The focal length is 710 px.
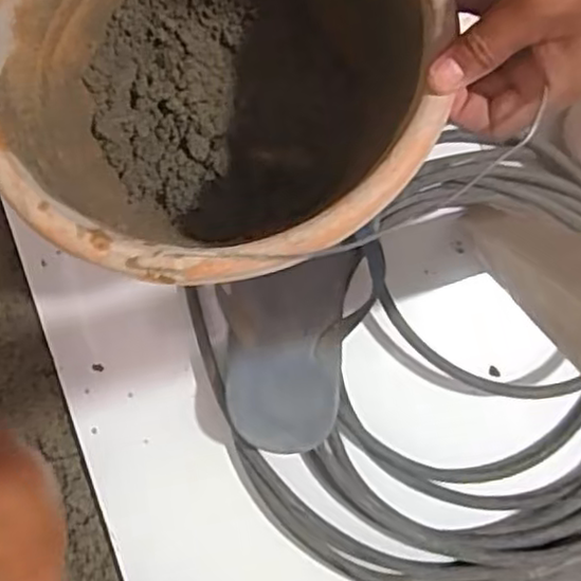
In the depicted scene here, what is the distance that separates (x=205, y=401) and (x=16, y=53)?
1.011ft

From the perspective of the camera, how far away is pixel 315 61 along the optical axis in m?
0.54

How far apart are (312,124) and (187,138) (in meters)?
0.10

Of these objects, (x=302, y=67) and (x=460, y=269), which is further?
(x=460, y=269)

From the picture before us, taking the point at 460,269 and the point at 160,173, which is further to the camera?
the point at 460,269

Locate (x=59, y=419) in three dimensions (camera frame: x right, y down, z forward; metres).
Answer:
(-0.186, 0.102, 0.573)

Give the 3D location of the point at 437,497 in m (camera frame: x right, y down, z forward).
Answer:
(0.113, 0.160, 0.613)

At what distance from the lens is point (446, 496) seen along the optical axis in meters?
0.61

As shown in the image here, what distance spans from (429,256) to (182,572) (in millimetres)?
319

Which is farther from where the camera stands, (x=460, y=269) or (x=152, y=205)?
(x=460, y=269)

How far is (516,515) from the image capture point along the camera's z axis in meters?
0.60

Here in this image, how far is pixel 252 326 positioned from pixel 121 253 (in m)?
0.19

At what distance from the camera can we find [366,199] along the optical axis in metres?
0.37

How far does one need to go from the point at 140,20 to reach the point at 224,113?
100 mm

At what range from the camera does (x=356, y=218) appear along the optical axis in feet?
1.22

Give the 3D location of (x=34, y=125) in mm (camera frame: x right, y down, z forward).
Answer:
(-169, -108, 443)

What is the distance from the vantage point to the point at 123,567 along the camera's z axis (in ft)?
1.90

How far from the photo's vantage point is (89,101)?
0.52m

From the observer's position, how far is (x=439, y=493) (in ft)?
2.01

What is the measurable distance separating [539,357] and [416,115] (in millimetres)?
291

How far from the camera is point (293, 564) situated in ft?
1.95
